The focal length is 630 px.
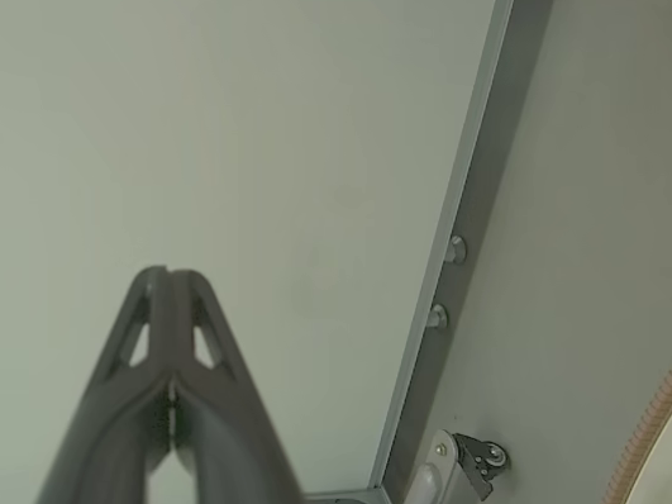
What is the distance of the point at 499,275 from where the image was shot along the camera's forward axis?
84.1 cm

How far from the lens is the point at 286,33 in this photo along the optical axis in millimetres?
632

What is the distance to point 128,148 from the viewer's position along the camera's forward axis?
630 millimetres

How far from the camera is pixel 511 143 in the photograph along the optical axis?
81.1cm

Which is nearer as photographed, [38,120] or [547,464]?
[38,120]

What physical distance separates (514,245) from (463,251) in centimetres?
9.4

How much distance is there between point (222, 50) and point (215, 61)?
0.50 inches

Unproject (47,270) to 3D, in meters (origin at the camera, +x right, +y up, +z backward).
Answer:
(-0.323, -0.023, -0.658)

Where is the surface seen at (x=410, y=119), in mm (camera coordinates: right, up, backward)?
(78, 144, -727)

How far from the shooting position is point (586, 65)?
27.57 inches

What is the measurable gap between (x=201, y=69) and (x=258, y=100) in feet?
0.23

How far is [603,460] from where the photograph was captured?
0.70 metres

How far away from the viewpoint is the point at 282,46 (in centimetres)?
63.6

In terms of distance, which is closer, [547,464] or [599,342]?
[599,342]

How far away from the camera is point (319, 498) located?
3.236ft

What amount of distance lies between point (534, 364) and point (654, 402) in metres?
0.34

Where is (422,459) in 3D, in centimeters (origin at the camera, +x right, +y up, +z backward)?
(12.2, -31.2, -101.7)

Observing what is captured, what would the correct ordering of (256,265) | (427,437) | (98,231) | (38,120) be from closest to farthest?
(38,120), (98,231), (256,265), (427,437)

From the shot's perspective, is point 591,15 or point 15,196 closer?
point 15,196

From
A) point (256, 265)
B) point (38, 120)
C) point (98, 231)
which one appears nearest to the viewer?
point (38, 120)

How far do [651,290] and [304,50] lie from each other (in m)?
0.38

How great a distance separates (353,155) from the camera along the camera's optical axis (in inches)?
28.56

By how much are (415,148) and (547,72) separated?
0.16m
